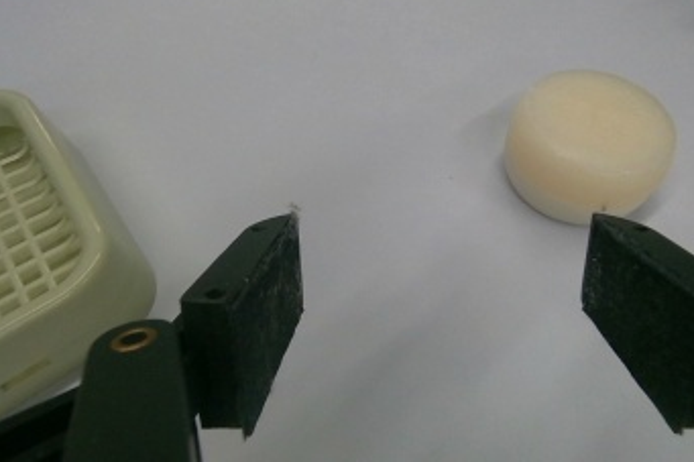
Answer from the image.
Input: quick one: does the pale green slatted soap dish at pixel (27, 257) move right or left to get to the round cream soap bar?
Output: Right.
Input: Is the width of the round cream soap bar under 10 cm? Answer yes or no.
Output: Yes.
Input: From what you can see on screen, is the pale green slatted soap dish at pixel (27, 257) up or down from the round cream soap bar?
Output: Down.
